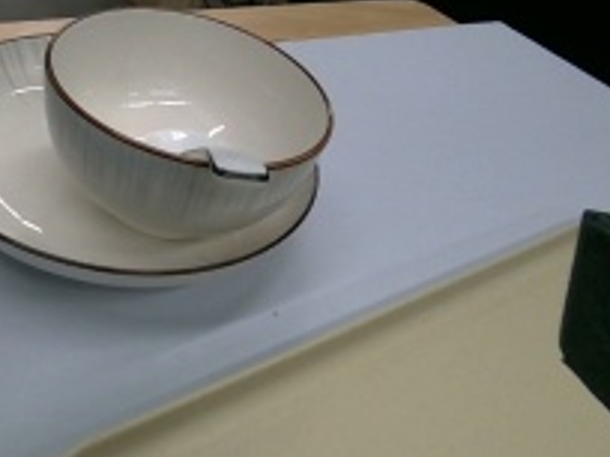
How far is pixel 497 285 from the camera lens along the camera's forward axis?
0.328 metres

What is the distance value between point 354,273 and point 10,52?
19.9cm

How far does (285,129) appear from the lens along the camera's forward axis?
27.5 cm

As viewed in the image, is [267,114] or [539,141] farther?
[539,141]

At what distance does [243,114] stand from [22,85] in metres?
0.115

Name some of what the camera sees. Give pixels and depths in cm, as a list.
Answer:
- tray (408,443): 24.3 cm
- spoon (228,162): 21.6 cm
- bowl (180,114): 29.2 cm

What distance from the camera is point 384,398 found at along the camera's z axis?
254mm

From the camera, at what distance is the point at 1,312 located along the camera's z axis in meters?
0.226

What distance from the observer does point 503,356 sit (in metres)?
0.293

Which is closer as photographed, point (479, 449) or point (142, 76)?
point (479, 449)

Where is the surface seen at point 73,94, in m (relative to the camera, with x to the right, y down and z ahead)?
(-0.096, -0.056, 0.256)

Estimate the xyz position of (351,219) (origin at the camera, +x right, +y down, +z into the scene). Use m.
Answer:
(0.022, -0.005, 0.337)

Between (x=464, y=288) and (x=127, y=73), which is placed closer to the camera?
(x=127, y=73)

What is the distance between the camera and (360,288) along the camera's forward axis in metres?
0.299

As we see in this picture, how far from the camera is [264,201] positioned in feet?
0.792

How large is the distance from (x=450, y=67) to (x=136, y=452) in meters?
0.415

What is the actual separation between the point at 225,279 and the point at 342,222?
0.080 metres

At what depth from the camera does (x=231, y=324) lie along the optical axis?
0.259 meters
